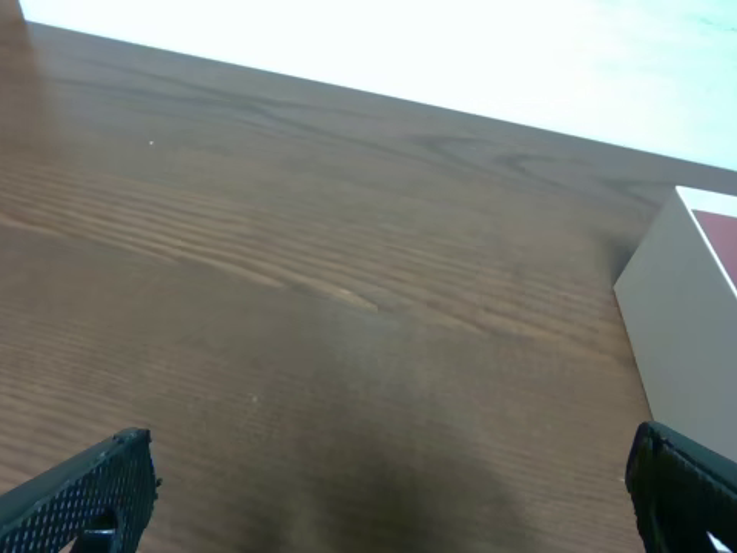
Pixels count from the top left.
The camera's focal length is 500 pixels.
Depth-wise, the box wall seen at (x=717, y=354) or the pale wall seen at (x=502, y=45): which comes first? Answer in a sentence. -> The nearer one is the box wall.
Looking at this photo, what's the depth of pixel (x=559, y=251)? Tell me briefly. -> 16 in from the camera.
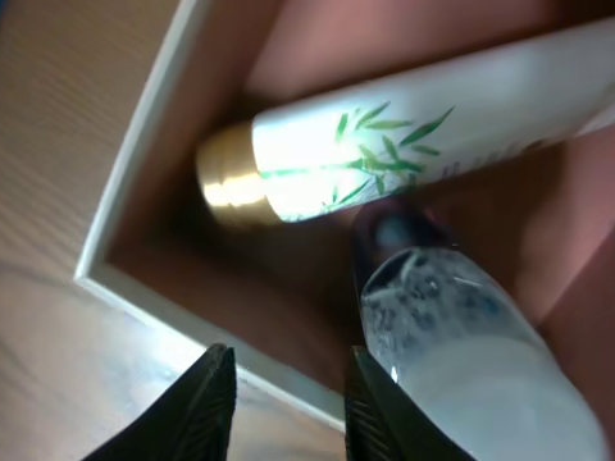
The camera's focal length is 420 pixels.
Depth-wise, pixel (x=14, y=110) or the white wall seen at (x=141, y=141): which comes first? Answer in a sentence. -> The nearer one is the white wall seen at (x=141, y=141).
Looking at this photo, what's the depth of the gold cap seen at (x=235, y=174)? Tell me briefly. -> 6 in from the camera.
